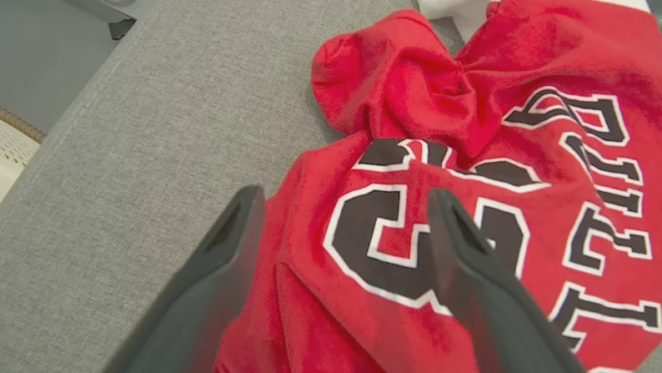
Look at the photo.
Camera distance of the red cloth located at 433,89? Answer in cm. Approximately 19.5 cm.
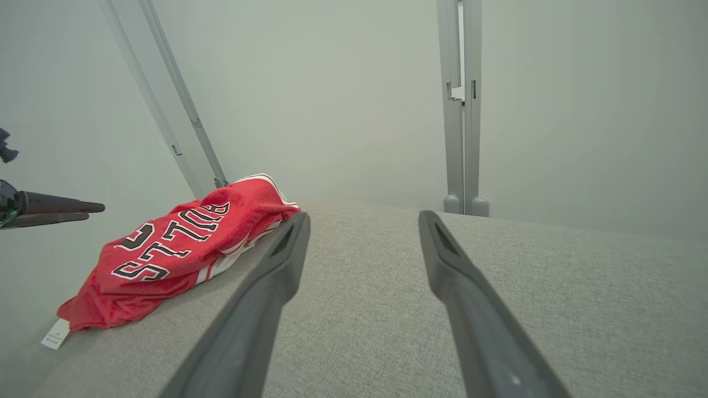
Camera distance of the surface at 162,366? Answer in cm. Approximately 24.8 cm.
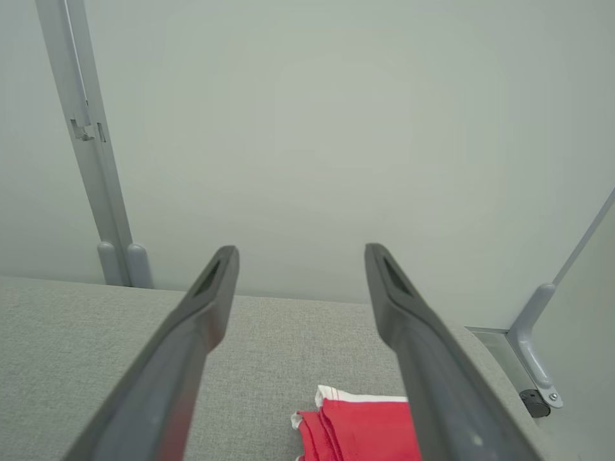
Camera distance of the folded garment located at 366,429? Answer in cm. Approximately 23.9 cm.
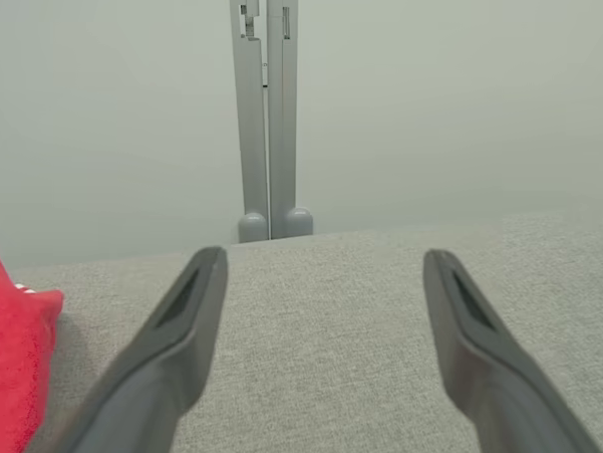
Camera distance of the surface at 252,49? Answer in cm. Approximately 58.3 cm.
